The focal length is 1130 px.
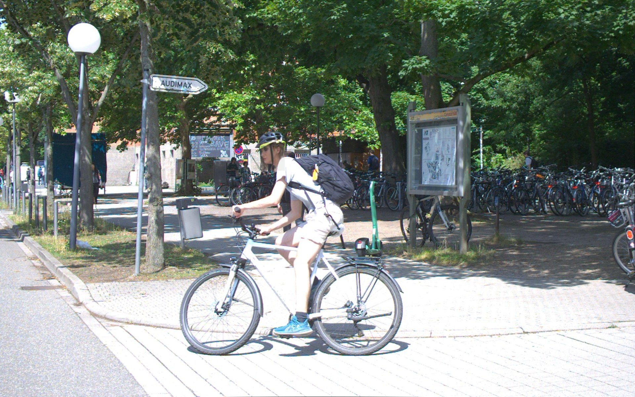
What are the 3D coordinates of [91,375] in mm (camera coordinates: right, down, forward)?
(-1666, 1339, 8424)

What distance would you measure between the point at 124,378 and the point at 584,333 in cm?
385

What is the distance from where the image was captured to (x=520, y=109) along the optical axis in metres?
54.0

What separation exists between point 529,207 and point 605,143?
61.1ft

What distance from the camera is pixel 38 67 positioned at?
31797 millimetres

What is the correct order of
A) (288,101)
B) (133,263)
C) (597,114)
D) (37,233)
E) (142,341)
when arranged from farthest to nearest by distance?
(288,101)
(597,114)
(37,233)
(133,263)
(142,341)

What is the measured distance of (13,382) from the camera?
8126 millimetres

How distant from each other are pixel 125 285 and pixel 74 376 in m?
5.48

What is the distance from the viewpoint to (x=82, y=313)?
12.1 metres

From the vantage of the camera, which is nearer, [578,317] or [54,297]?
[578,317]

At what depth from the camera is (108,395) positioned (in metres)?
7.64

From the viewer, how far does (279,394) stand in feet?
24.9

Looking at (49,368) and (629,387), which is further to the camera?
(49,368)

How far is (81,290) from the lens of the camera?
14.5 m

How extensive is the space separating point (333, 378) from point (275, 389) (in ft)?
1.58

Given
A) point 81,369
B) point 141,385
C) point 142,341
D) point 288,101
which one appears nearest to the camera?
point 141,385

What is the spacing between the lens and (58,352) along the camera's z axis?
943 centimetres

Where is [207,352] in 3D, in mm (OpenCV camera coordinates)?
(-884, 1292, 9301)

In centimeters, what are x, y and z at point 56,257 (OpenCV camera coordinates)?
(-424, 102, 1854)

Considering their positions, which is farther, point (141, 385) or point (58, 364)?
point (58, 364)

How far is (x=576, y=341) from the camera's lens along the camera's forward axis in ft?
30.0

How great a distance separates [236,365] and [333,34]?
15.5 meters

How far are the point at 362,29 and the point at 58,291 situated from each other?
10764 mm
